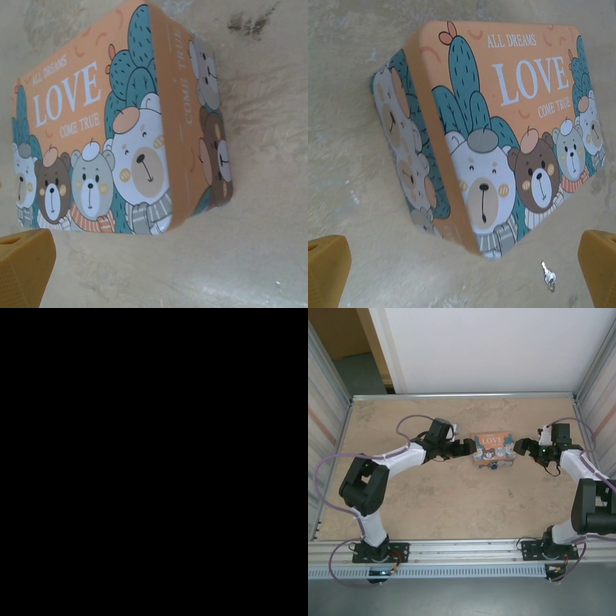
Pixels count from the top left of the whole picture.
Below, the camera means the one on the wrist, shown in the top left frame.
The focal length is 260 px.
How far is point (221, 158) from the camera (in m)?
0.173
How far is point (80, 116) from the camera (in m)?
0.165
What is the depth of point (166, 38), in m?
0.141
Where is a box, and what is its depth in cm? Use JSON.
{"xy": [104, 116], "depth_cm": 15.1}
